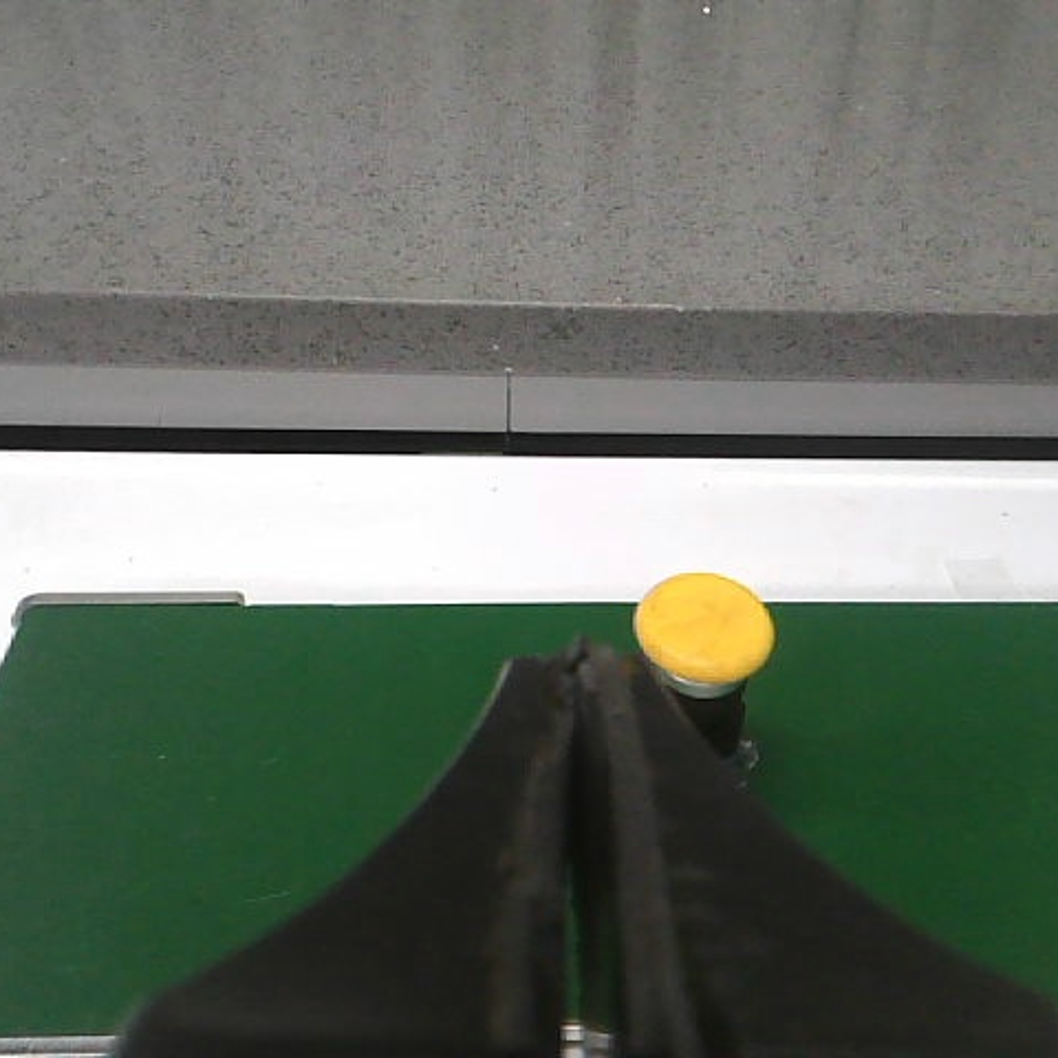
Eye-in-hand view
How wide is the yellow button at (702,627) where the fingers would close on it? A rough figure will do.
0.04 m
